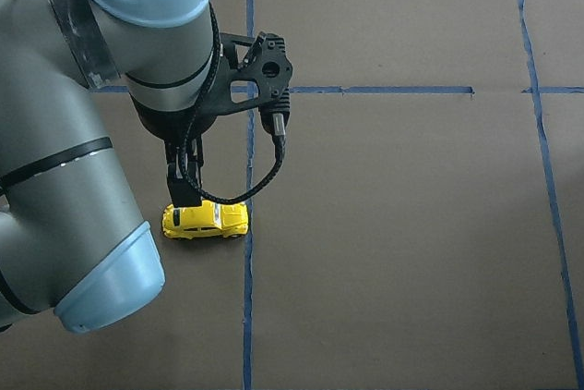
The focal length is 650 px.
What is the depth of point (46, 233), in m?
0.397
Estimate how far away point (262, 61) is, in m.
0.540
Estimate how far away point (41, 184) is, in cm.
39.5
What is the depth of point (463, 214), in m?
0.836
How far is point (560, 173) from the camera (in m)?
0.857
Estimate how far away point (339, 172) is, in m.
0.855
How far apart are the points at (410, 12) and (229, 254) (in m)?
0.442
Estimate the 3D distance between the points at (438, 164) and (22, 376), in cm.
58.4
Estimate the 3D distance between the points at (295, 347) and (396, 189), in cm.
24.2
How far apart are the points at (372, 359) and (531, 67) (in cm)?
46.7
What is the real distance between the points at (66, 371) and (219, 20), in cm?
51.3
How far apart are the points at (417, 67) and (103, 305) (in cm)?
64.1
